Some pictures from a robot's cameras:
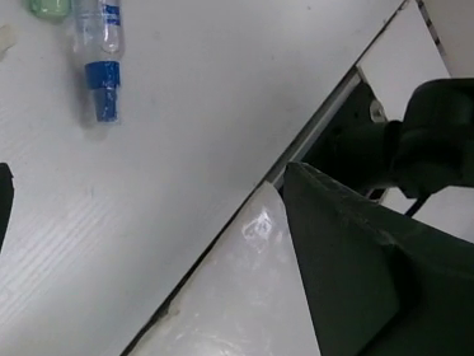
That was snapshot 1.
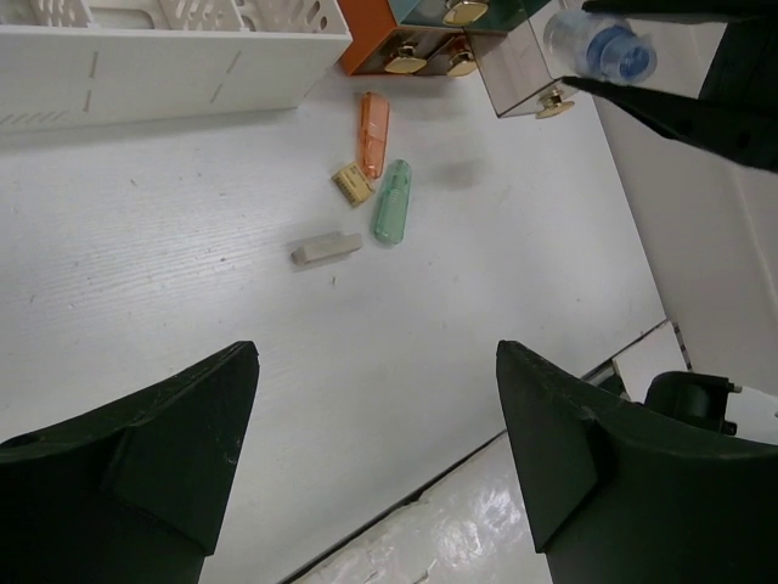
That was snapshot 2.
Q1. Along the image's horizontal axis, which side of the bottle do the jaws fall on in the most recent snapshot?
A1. left

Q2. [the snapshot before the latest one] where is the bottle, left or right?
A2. left

